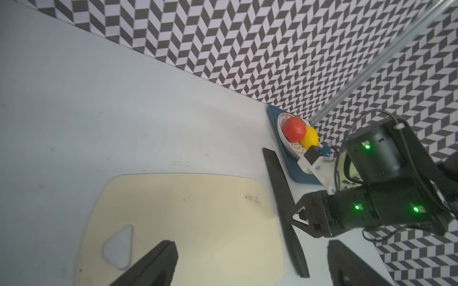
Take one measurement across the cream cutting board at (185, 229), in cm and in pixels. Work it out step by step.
Real size ≈ 31.6 cm
Edge pixels: (85, 229), (278, 229)
Apparent size = 278 - 85 = 193 px
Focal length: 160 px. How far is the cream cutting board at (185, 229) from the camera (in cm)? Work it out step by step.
Distance from the camera = focal length * real size / apparent size = 160 * 31.6 / 193 = 26.2 cm
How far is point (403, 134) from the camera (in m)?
0.172
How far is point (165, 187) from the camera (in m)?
0.267
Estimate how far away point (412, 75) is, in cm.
56.5
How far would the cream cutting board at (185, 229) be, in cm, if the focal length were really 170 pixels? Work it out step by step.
Distance from the camera = focal length * real size / apparent size = 170 * 31.6 / 193 = 27.8 cm
